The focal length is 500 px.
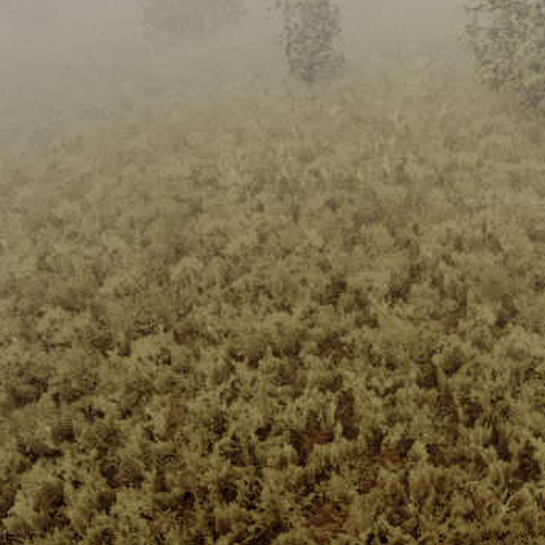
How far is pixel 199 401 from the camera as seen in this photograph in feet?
18.4

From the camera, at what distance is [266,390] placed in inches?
224

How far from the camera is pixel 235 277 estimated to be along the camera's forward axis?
8044mm

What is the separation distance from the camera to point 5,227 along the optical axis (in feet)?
34.4

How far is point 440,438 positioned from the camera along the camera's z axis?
4688 millimetres

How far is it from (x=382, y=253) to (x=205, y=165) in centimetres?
594

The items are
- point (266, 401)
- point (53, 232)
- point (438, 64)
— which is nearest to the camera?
point (266, 401)

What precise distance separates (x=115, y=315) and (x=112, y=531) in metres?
2.98

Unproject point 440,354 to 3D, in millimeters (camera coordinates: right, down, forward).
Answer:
(1939, 953, 5613)

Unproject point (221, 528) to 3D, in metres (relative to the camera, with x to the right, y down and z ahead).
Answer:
(-0.47, 2.40, 4.64)

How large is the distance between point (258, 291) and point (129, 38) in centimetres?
2403

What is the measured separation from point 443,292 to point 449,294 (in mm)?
142

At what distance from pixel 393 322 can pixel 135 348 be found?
325cm

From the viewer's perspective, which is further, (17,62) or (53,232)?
(17,62)

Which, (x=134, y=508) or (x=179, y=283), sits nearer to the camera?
(x=134, y=508)

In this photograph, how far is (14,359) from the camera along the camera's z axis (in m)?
6.73

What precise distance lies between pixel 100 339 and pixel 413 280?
15.6 ft

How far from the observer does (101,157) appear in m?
12.4

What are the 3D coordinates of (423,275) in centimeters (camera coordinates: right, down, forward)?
(218, 5, 705)

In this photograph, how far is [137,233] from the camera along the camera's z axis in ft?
30.3

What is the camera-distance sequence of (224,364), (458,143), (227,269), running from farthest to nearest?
(458,143) > (227,269) > (224,364)

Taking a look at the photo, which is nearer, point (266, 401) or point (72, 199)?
point (266, 401)

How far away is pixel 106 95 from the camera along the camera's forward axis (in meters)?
18.8
